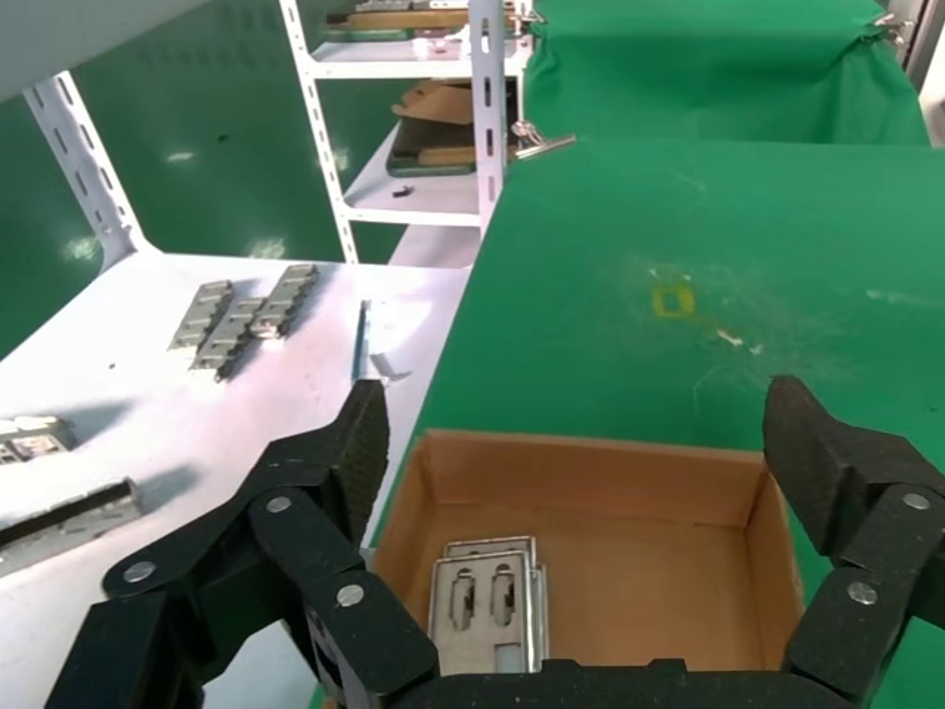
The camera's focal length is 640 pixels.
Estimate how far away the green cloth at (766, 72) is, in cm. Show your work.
True size: about 65.3 cm
Edge pixels: (529, 72), (901, 72)
Apparent size = 901 - 529 = 372 px
Depth = focal length * true size / apparent size = 640 * 65.3 / 372 = 112.3 cm
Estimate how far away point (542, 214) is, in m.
0.609
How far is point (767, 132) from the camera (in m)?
1.189
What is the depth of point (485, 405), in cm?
43.4
